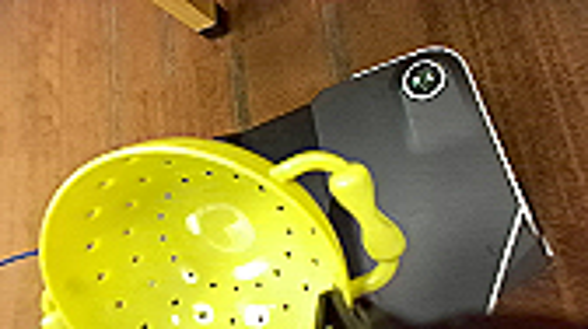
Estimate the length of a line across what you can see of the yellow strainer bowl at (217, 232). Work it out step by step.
Real size ≈ 15.1 cm
Endpoints: (43, 232), (400, 232)
Size in the image = 400 - 43 = 357 px
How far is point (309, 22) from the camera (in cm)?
83.5
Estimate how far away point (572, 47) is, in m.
0.578
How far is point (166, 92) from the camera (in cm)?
108.2
